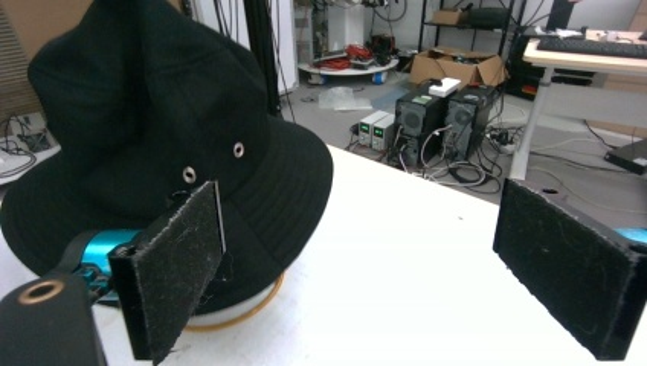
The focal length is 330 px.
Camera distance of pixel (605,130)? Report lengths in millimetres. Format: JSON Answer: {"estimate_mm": 2064}
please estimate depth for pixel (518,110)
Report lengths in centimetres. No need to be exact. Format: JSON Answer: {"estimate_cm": 243}
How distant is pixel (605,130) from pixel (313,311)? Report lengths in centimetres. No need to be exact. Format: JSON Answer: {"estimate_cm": 251}
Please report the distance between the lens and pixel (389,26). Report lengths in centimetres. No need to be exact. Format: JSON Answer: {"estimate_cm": 344}
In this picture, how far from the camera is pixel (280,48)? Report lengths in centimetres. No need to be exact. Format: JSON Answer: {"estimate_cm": 245}
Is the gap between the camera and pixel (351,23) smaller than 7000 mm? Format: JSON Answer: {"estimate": true}
